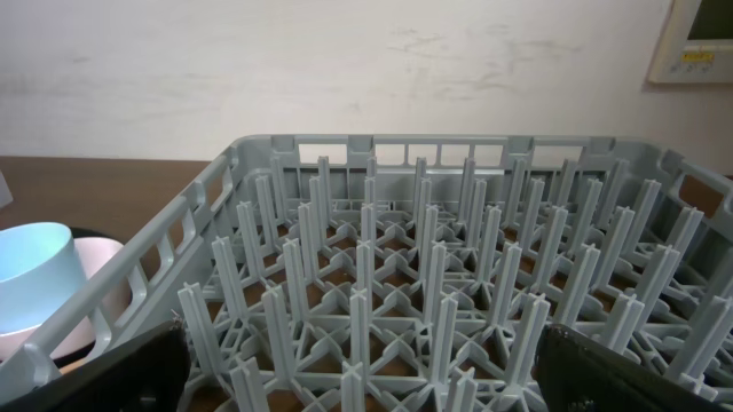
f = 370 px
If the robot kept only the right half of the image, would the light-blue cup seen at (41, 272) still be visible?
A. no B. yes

A. no

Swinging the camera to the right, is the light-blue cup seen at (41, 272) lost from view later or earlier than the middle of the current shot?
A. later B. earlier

B. earlier

